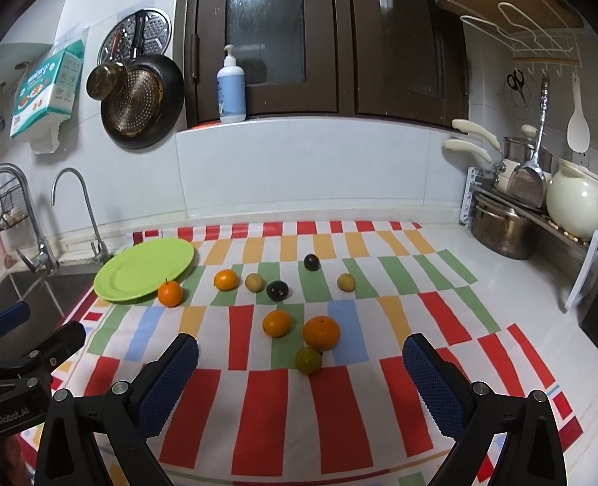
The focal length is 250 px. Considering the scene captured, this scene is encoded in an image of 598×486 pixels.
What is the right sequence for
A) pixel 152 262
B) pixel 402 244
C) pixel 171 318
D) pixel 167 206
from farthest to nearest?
pixel 167 206, pixel 402 244, pixel 152 262, pixel 171 318

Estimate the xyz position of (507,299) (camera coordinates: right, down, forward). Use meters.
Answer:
(0.357, 0.089, 0.307)

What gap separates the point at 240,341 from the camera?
275 mm

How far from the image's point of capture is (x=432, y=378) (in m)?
0.072

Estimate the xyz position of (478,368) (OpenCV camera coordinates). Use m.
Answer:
(0.210, 0.142, 0.206)

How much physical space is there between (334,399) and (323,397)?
0.012 meters

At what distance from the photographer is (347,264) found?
1.392ft

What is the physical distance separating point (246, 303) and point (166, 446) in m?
0.223

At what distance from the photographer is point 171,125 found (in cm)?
44.2

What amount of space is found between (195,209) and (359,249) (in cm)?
37.9

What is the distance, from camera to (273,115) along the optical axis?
0.527 m

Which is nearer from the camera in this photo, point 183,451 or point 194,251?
point 183,451

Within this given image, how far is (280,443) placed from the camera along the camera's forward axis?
0.161 meters

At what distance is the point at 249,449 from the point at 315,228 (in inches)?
17.90

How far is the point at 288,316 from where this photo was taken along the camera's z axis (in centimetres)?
28.1

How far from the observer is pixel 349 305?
1.074 feet

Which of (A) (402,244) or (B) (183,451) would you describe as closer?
(B) (183,451)

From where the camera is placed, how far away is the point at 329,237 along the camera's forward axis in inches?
20.56

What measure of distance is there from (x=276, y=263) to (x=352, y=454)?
32.9cm

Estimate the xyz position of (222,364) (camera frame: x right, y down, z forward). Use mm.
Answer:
(-85, 133, 241)

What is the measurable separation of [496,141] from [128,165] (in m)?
0.867

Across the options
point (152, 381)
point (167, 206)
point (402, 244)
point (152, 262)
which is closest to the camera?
point (152, 381)

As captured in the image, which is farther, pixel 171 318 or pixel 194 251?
pixel 194 251
